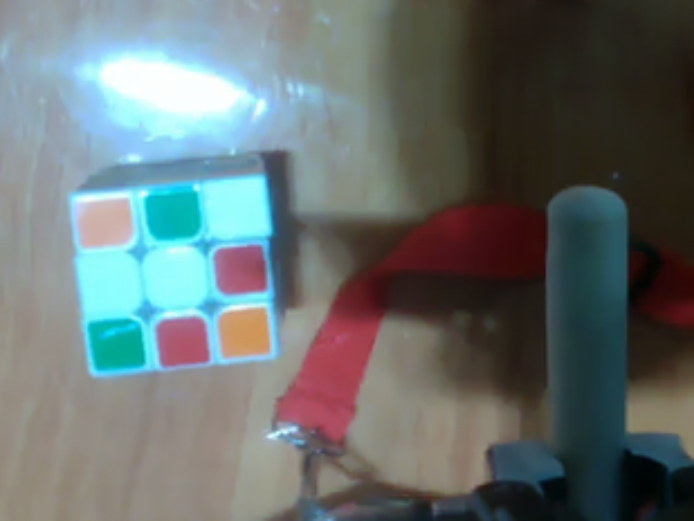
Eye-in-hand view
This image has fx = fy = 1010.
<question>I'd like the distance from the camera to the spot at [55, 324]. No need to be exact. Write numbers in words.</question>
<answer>thirty-five centimetres</answer>
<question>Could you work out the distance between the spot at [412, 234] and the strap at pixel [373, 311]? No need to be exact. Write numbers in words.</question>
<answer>three centimetres</answer>
